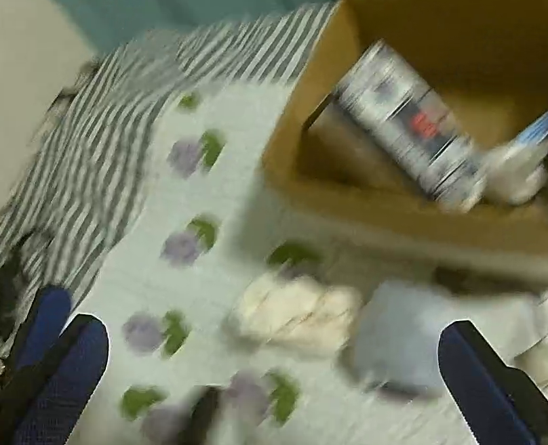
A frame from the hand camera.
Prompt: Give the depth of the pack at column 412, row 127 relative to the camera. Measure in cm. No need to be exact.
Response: 24cm

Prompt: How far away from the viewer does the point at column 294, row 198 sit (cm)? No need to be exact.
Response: 28cm

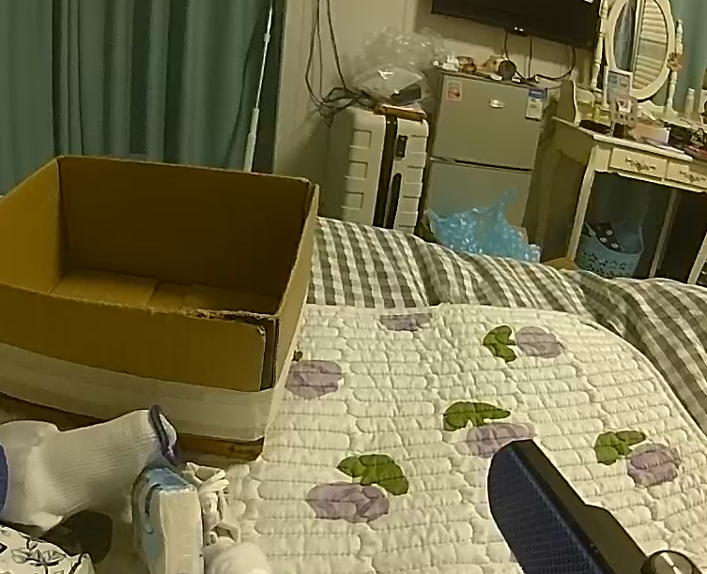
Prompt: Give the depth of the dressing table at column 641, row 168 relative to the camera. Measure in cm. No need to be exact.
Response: 196cm

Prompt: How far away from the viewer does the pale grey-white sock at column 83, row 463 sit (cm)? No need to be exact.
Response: 24cm

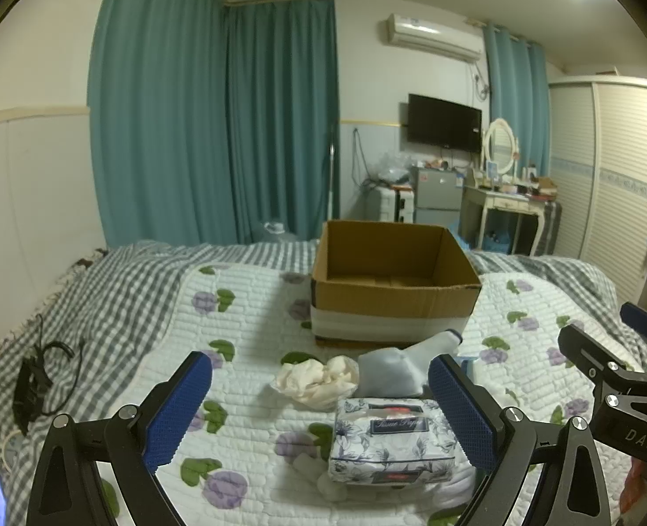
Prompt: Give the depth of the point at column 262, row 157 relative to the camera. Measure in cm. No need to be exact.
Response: 211cm

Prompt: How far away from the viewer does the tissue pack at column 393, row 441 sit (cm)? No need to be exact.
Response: 18cm

